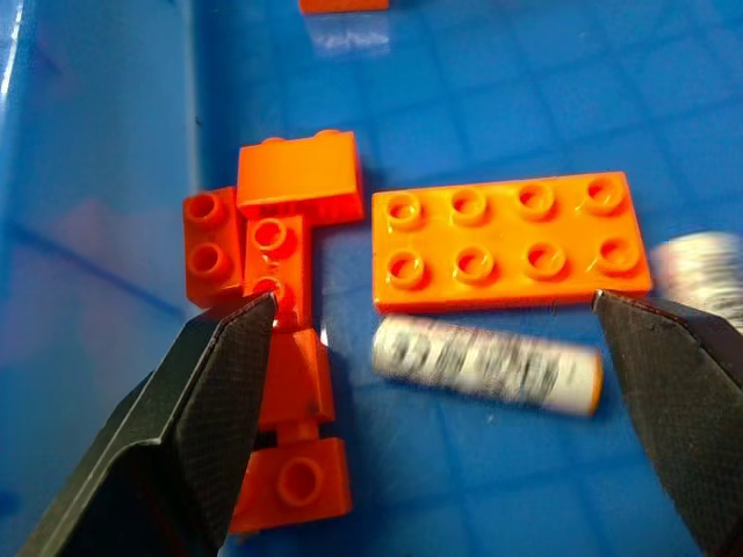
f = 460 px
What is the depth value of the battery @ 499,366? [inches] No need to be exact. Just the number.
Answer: 4
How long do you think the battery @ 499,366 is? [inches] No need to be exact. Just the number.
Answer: 2
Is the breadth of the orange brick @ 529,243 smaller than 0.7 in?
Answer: Nope
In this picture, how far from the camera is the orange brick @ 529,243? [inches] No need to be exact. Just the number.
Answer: 4
